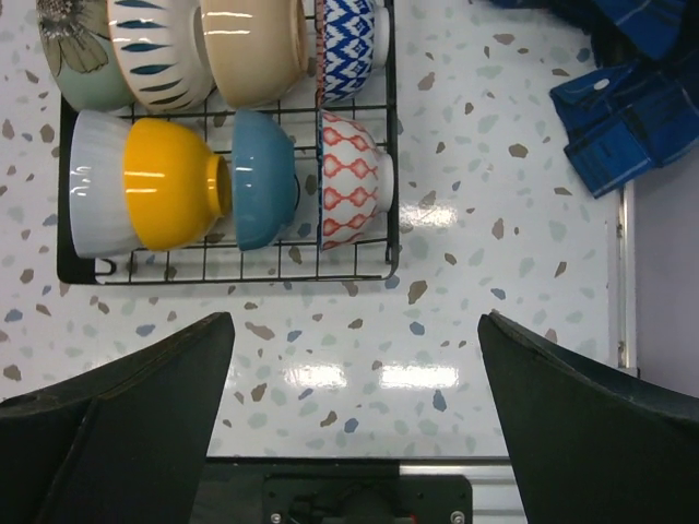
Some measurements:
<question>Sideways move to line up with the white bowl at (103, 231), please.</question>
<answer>18.8 cm to the left</answer>
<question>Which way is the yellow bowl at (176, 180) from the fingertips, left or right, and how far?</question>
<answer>13.6 cm to the left</answer>
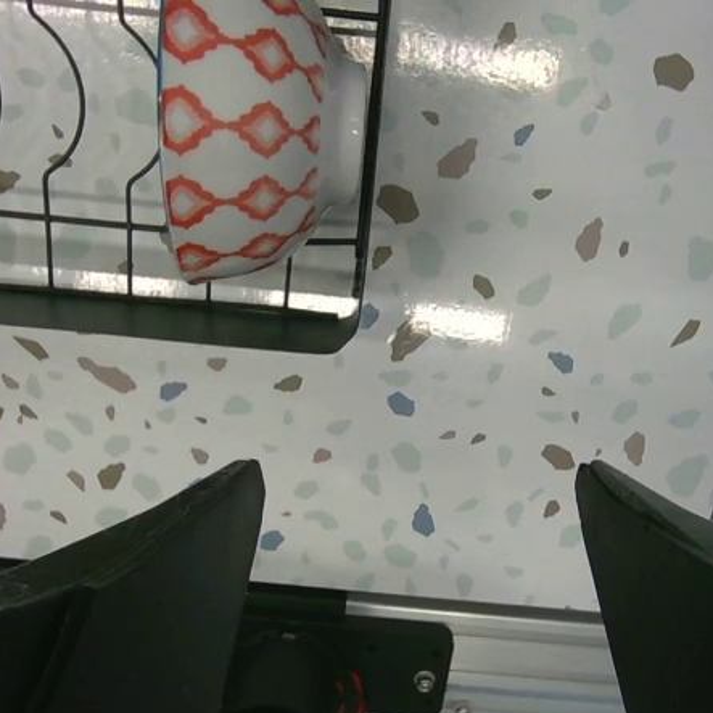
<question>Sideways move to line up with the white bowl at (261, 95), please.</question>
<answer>4.5 cm to the left</answer>
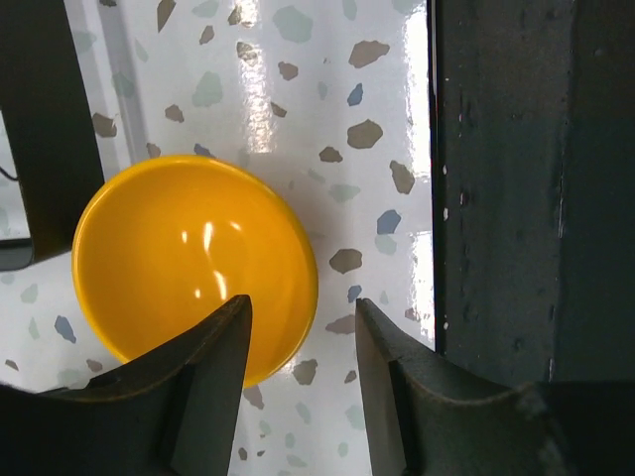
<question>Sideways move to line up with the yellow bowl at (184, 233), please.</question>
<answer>6.5 cm to the left</answer>
